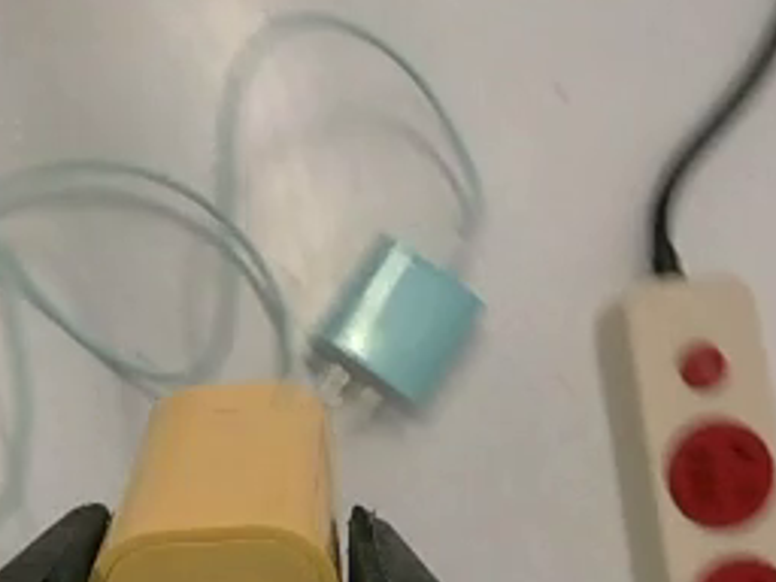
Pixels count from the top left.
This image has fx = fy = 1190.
To place the cream power strip at the teal charger, the robot would have to move it horizontally to the left in the image.
Vertical direction of the cream power strip from the teal charger in the frame: down
